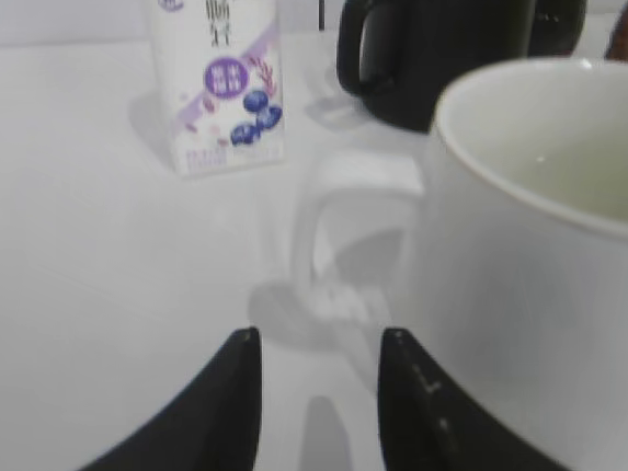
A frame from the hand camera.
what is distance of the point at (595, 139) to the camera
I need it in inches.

Its depth is about 5.9 inches.

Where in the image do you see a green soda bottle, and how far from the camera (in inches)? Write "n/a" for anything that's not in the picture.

n/a

